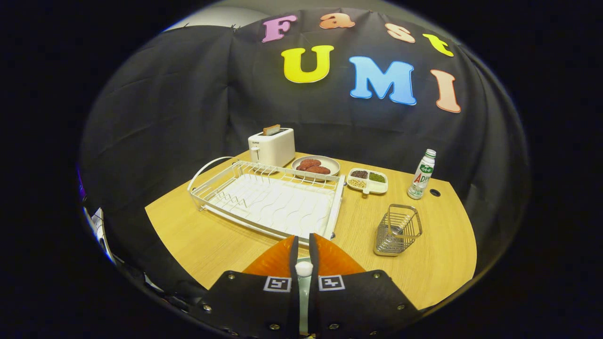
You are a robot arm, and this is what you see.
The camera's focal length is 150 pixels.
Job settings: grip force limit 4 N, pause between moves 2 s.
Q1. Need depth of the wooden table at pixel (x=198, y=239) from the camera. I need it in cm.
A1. That's 29.7 cm.

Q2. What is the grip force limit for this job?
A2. 4 N

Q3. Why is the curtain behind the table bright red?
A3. The curtain behind the table is black, not red.

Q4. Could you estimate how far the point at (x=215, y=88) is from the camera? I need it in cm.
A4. Roughly 73.5 cm from the viewpoint.

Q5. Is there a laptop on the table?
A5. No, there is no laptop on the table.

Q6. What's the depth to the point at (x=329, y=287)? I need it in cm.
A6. About 5.9 cm.

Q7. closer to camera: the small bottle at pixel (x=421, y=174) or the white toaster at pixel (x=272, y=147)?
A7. The nearer one is the small bottle.

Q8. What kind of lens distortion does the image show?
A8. Round fisheye distortion

